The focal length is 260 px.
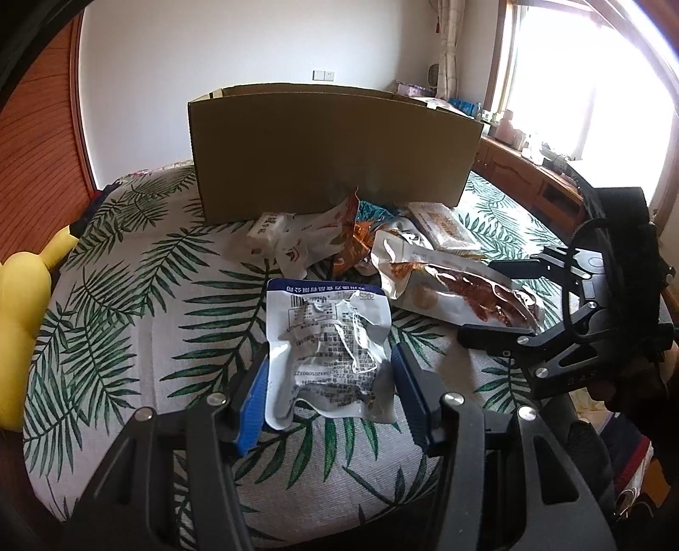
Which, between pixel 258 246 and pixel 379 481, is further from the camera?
pixel 258 246

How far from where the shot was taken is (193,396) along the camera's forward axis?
0.117 meters

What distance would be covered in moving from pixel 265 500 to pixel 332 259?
0.175 metres

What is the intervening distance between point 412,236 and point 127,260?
26.6 centimetres

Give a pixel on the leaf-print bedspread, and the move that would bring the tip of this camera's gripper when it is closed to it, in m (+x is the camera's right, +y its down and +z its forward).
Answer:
(127, 321), offset (-0.151, -0.006, 0.010)

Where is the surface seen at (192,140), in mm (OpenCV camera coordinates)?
(-118, -114, 164)

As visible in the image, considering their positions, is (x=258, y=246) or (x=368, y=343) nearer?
(x=368, y=343)

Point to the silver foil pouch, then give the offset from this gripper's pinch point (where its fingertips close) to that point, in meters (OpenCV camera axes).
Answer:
(329, 356), offset (-0.003, -0.003, -0.023)

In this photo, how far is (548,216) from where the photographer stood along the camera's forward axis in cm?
93.7

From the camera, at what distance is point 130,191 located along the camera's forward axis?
286 mm

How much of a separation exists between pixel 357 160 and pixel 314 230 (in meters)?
0.091

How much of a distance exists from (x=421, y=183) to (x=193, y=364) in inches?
10.80

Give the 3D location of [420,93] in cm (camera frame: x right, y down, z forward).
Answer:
(66.7, -152.0, 161.6)

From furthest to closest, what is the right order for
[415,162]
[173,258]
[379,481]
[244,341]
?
[415,162] > [173,258] > [244,341] > [379,481]

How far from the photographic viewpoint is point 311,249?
18.6cm

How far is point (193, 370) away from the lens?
12.8 centimetres

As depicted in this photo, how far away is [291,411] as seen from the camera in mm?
95

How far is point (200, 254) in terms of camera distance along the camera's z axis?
198mm

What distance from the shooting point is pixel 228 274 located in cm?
18.6

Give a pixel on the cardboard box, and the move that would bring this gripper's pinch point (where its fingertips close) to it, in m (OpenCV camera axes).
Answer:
(331, 148), offset (-0.005, -0.152, 0.078)
